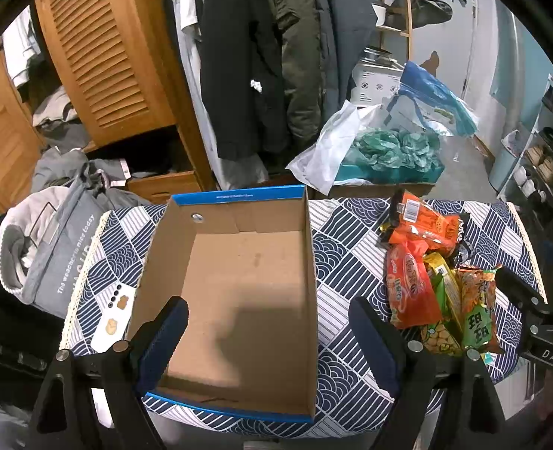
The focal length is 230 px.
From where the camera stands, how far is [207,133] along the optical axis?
0.641 m

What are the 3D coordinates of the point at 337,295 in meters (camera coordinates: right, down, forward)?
(0.095, 0.108, 0.333)

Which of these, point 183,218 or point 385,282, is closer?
point 385,282

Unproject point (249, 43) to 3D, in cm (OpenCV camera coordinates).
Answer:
(-5.9, -43.7, 42.3)

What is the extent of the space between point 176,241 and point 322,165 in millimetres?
377

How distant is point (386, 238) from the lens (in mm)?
356

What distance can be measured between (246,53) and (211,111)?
18.0 cm

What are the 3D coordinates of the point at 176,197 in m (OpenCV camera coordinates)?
(-0.170, -0.048, 0.363)

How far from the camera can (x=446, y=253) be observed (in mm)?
304

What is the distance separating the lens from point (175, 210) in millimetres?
370

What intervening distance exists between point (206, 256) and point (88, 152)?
84.3 centimetres

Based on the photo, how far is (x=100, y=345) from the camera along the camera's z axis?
300 mm

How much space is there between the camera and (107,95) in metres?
0.504

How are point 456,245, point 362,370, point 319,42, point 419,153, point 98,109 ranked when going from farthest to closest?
point 98,109, point 419,153, point 319,42, point 456,245, point 362,370

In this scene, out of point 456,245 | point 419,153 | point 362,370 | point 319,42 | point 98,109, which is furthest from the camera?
point 98,109

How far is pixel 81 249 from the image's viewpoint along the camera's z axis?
42.0 cm

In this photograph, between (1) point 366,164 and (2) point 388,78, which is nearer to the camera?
(1) point 366,164

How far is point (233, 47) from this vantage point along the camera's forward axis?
41.6 cm

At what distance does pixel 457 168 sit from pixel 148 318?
1597 mm

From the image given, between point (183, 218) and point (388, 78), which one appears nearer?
point (183, 218)

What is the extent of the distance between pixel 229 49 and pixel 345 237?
1.624ft

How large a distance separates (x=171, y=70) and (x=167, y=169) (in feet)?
1.654

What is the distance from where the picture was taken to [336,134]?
1.746 feet
